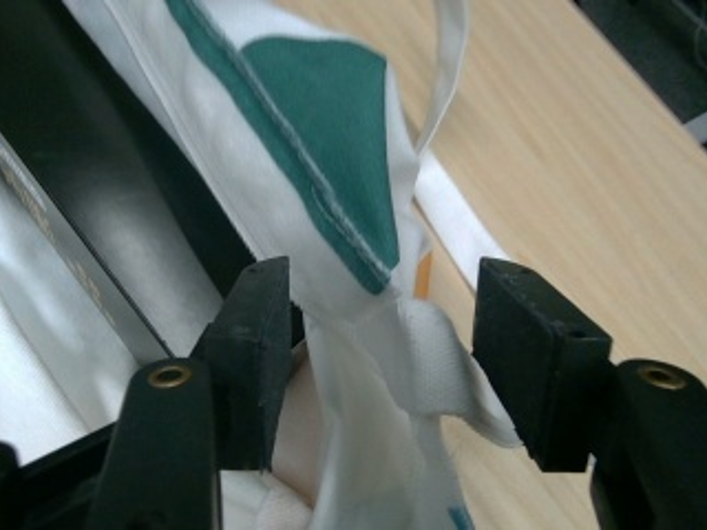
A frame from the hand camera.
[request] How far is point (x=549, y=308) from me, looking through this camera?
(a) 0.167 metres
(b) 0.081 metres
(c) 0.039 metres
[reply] (b)
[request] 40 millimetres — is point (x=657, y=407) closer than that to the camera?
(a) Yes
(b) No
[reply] (b)
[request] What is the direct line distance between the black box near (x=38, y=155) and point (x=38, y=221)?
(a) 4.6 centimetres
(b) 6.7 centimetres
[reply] (a)
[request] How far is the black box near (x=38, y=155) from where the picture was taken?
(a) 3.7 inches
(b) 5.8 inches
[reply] (b)
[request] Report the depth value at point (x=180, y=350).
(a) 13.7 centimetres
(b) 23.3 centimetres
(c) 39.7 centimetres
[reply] (a)
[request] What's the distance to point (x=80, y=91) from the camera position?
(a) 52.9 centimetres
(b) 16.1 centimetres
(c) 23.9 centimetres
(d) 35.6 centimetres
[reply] (b)
